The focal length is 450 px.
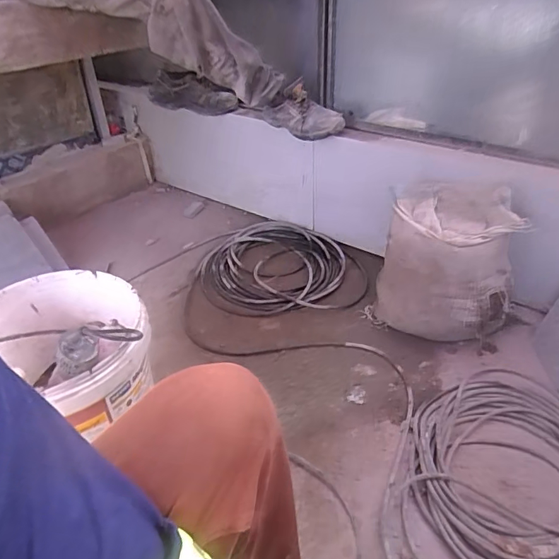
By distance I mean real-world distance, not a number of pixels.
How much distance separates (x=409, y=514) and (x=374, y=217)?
0.87 metres

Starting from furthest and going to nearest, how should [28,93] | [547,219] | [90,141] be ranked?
[90,141] → [28,93] → [547,219]

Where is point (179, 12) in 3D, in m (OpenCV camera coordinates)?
(-0.226, -0.603, 1.025)

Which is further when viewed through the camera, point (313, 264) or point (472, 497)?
point (313, 264)

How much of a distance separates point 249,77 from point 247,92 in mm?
46

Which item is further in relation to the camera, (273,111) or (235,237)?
(235,237)

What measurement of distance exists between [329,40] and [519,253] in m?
0.75

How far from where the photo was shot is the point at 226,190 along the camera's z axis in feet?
5.58

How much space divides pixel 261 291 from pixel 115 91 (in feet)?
3.75

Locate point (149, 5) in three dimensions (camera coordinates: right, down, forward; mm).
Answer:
(-288, -606, 1002)

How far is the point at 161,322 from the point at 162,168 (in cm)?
81.6

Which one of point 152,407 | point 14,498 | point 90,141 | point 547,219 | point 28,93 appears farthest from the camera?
point 90,141

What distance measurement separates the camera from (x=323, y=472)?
841 millimetres

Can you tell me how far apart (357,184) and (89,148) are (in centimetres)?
103.0

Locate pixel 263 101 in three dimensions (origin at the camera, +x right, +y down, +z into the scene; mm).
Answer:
(-46, -509, 1293)

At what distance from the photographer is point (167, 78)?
139.2 centimetres

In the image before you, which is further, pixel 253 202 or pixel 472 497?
pixel 253 202

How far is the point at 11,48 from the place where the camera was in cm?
102.4

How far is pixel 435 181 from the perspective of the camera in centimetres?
113.8

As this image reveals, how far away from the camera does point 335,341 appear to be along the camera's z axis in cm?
111.5

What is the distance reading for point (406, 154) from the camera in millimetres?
1212

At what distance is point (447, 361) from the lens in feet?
3.44

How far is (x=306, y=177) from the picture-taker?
4.655ft
